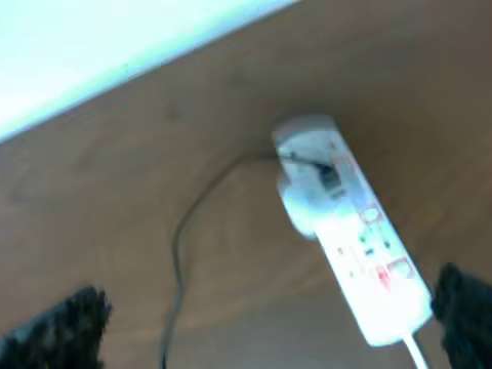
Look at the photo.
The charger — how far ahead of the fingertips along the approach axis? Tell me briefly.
0.191 meters more.
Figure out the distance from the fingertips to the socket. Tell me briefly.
0.223 meters from the fingertips.
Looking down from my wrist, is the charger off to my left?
nope
